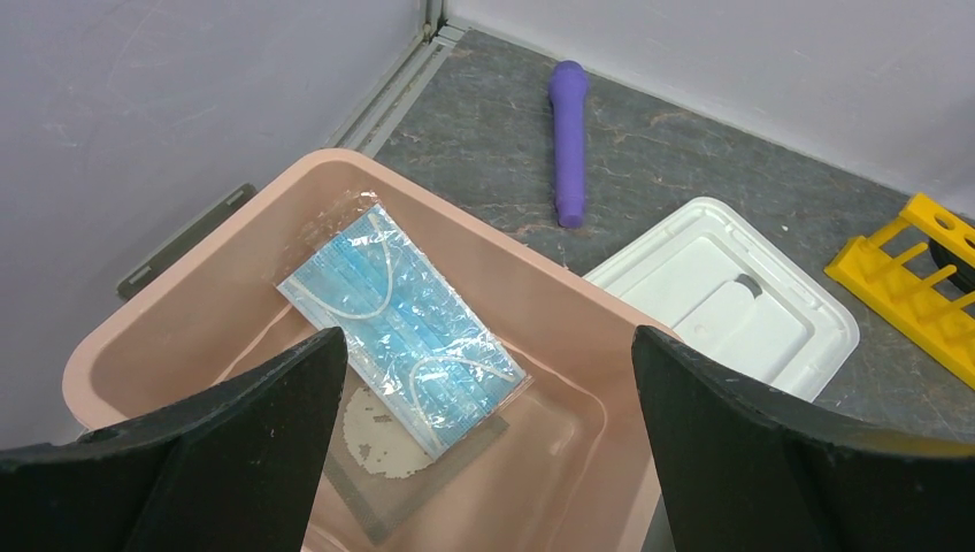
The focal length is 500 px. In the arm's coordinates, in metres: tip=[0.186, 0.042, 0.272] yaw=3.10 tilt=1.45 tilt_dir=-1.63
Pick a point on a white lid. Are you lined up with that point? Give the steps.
White lid: pixel (701, 273)
Where the gripper would land if lowered vertically: (432, 489)
Gap right in the picture ~ 0.268 m
Gap up in the picture ~ 0.218 m
Picture right, in the arm's axes = (cos(yaw), sin(yaw)) = (cos(3.10), sin(3.10)) = (-0.999, 0.042)
Picture up, in the arm's axes = (-sin(yaw), cos(yaw)) = (-0.042, -0.999)
Move = gap right * picture right + gap up * picture up = 0.268 * (-0.999, 0.042) + 0.218 * (-0.042, -0.999) = (-0.277, -0.207) m
Target = tip + move = (0.186, 0.042) + (-0.277, -0.207) = (-0.091, -0.165) m
Distance to move = sqrt((-0.277)**2 + (-0.207)**2) = 0.346 m
Lined up (within 0.02 m)? 0.346 >= 0.02, so no
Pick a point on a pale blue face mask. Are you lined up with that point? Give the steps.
Pale blue face mask: pixel (428, 357)
Where the gripper would land if lowered vertically: (432, 489)
Gap right in the picture ~ -0.012 m
Gap up in the picture ~ 0.085 m
Picture right, in the arm's axes = (cos(yaw), sin(yaw)) = (cos(3.10), sin(3.10)) = (-0.999, 0.042)
Picture up, in the arm's axes = (-sin(yaw), cos(yaw)) = (-0.042, -0.999)
Move = gap right * picture right + gap up * picture up = -0.012 * (-0.999, 0.042) + 0.085 * (-0.042, -0.999) = (0.008, -0.085) m
Target = tip + move = (0.186, 0.042) + (0.008, -0.085) = (0.194, -0.043) m
Distance to move = sqrt(0.008**2 + (-0.085)**2) = 0.085 m
Lined up (within 0.02 m)? 0.085 >= 0.02, so no
